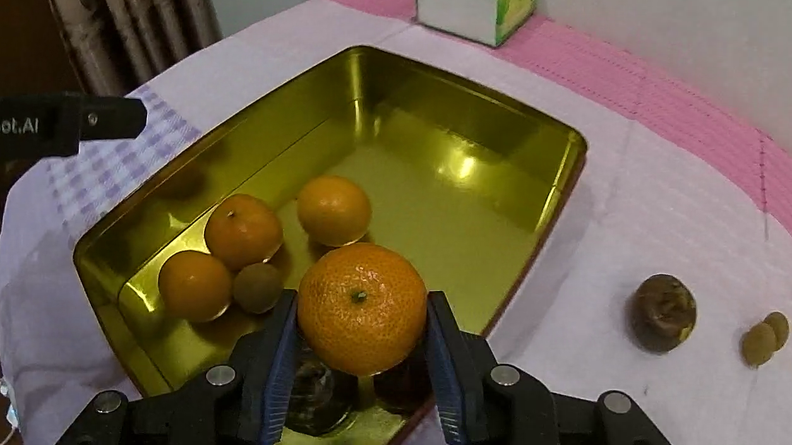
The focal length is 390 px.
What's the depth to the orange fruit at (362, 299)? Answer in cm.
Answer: roughly 9.7 cm
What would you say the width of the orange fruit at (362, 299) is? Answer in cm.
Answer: roughly 3.5 cm
